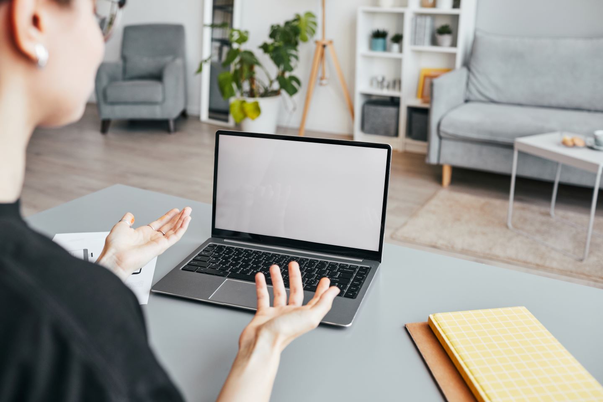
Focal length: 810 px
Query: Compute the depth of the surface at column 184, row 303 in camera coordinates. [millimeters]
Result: 1186 mm
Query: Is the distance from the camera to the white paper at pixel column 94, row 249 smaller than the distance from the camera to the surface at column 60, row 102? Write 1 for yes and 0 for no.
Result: 0
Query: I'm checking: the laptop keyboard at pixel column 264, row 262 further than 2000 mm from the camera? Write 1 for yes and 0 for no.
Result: 0
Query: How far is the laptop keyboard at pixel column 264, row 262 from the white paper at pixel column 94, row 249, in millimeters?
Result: 265 mm
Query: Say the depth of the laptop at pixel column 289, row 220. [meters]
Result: 1.274 m
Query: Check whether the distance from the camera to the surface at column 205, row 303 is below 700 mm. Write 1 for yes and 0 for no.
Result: 0
